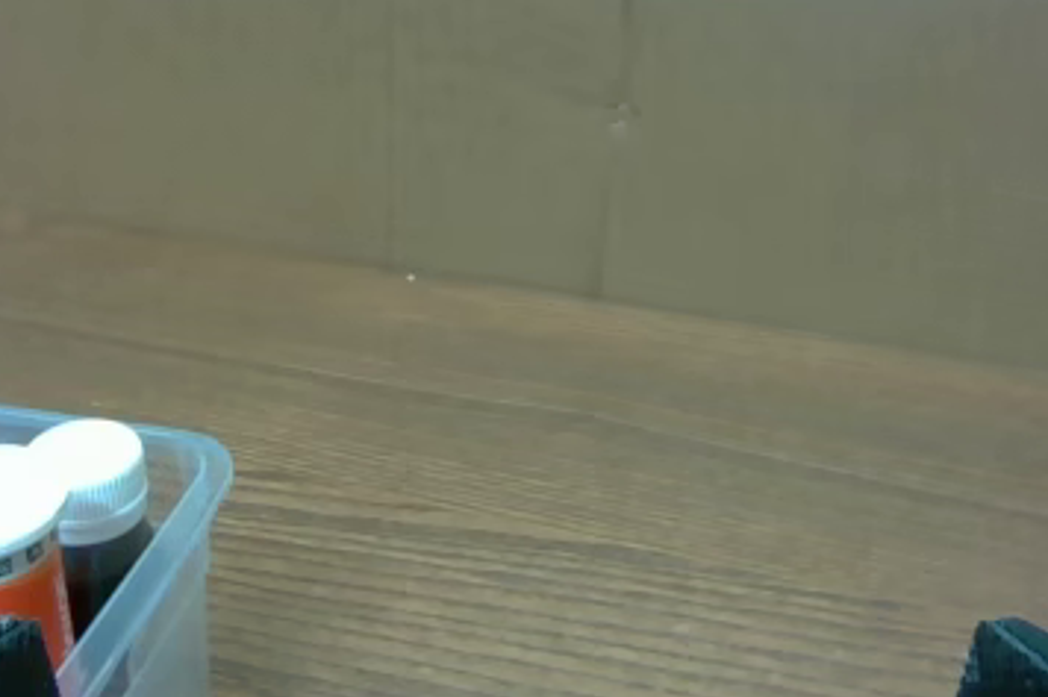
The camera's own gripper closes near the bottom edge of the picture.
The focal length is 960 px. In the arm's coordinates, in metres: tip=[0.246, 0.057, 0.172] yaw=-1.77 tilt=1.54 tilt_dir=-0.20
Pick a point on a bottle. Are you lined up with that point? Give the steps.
Bottle: at (92, 454)
Where the gripper would land if lowered straight down: below the image
Gap right in the image ≈ -0.103 m
Gap up in the image ≈ 0.142 m
Image right, in the arm's axes = (cos(yaw), sin(yaw)) = (cos(-1.77), sin(-1.77)) = (-0.198, -0.980)
Image up, in the arm's axes = (-sin(yaw), cos(yaw)) = (0.980, -0.198)
Move = gap right × image right + gap up × image up = -0.103 × (-0.198, -0.980) + 0.142 × (0.980, -0.198) = (0.160, 0.073) m
New position = tip + move = (0.246, 0.057) + (0.160, 0.073) = (0.406, 0.130) m
Length of the move = √(0.160² + 0.073²) = 0.176 m
Lined up (within 0.02 m)? 0.176 ≥ 0.02, so no
